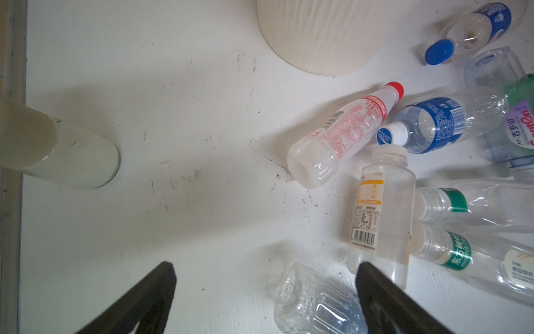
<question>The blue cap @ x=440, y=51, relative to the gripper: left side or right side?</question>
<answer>Hmm, right.</answer>
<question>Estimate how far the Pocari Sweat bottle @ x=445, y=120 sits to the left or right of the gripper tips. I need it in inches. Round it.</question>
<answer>9 in to the right, roughly.</answer>
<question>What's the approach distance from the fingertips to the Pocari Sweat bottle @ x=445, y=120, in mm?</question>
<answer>Looks like 157 mm.</answer>
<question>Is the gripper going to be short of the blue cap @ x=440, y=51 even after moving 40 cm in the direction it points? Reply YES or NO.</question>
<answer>NO</answer>
